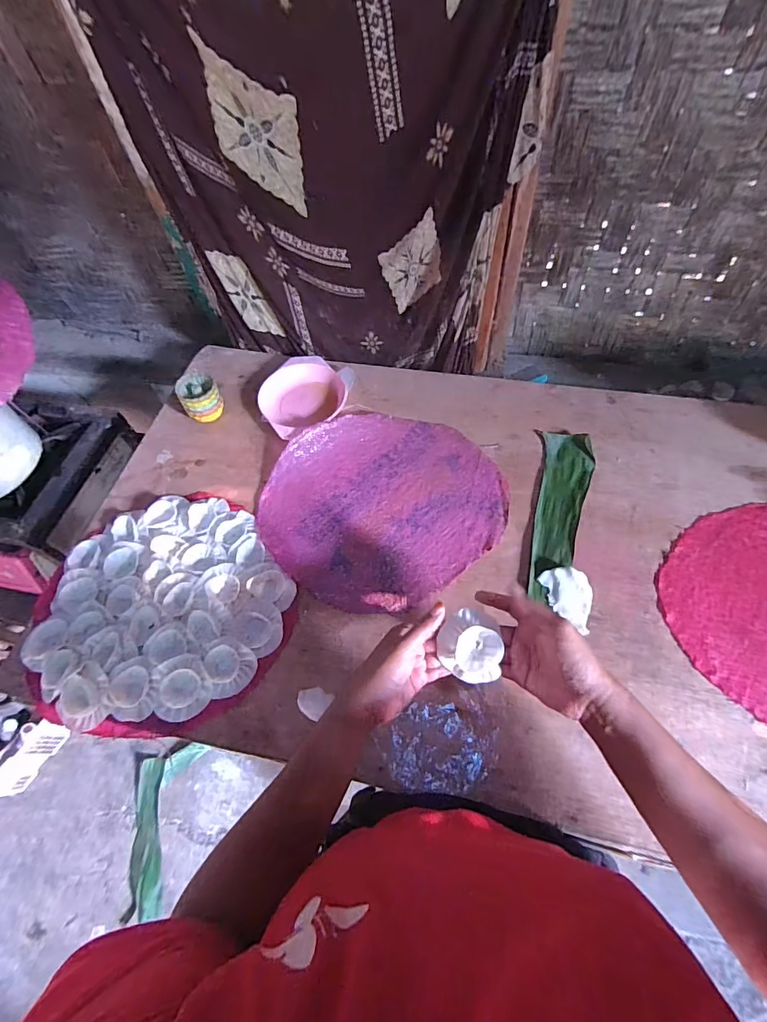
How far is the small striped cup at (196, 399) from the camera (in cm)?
73.9
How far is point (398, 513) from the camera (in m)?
0.636
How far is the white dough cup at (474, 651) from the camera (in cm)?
45.6
